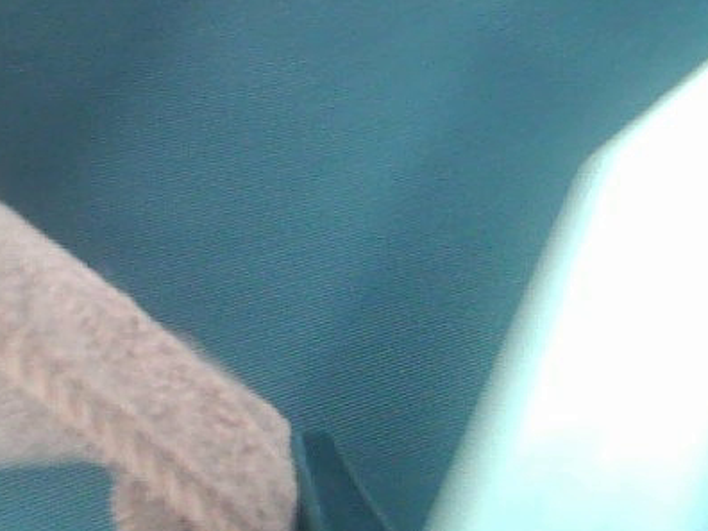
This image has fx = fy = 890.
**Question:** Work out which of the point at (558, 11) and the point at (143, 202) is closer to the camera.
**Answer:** point at (143, 202)

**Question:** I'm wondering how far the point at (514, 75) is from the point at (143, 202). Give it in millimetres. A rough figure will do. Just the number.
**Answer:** 230

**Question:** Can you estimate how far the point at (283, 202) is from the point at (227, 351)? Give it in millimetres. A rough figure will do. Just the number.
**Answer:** 81

